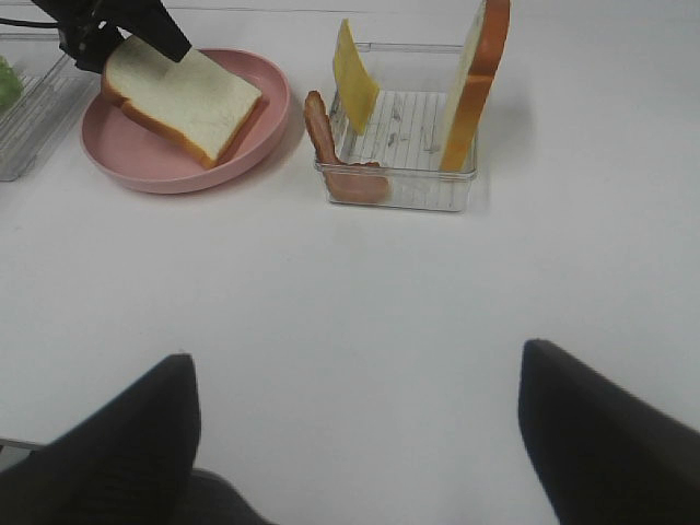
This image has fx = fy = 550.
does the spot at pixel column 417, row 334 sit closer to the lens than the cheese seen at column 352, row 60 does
Yes
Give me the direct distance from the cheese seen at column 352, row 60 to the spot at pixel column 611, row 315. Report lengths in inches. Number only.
12.9
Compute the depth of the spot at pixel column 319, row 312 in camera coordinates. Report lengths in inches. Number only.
16.2
